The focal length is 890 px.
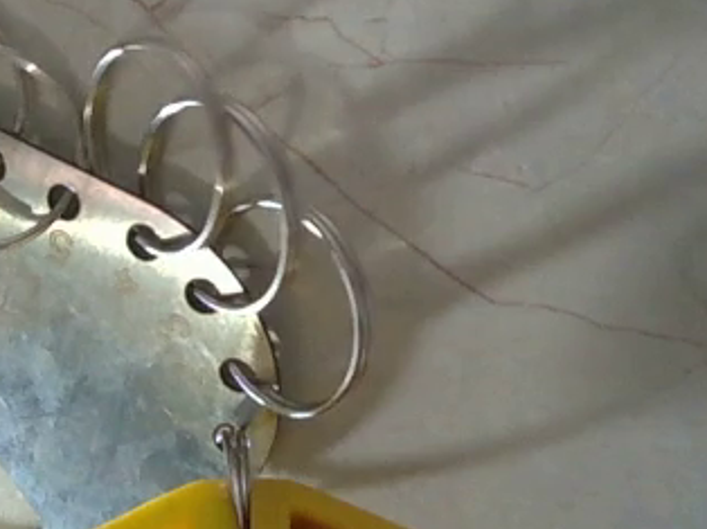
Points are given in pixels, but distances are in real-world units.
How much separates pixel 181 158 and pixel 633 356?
49mm

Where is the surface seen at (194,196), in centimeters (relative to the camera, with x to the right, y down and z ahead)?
(-1.7, -0.7, 9.4)

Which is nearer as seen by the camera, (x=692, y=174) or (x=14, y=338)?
(x=692, y=174)

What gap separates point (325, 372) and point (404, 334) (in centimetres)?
1.0

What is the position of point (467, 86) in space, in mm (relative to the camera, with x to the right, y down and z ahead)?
(10, -17, 83)

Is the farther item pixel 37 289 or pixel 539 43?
pixel 37 289

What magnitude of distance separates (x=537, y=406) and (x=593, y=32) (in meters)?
0.04

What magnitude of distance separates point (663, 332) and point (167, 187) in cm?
5.1

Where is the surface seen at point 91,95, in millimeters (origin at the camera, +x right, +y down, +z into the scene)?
(-29, -18, 93)

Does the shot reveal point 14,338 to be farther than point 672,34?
Yes

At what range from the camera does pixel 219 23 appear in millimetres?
87

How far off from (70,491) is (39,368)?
1.8 cm

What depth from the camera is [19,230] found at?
0.334 feet

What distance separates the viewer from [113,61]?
91 mm

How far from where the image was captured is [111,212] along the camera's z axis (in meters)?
0.10

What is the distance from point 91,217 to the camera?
3.85 inches

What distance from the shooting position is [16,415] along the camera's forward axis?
0.366ft

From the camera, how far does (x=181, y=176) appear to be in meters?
0.09

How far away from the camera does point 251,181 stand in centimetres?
9.2

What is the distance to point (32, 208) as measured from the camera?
0.10 m

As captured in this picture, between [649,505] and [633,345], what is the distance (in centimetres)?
1.7
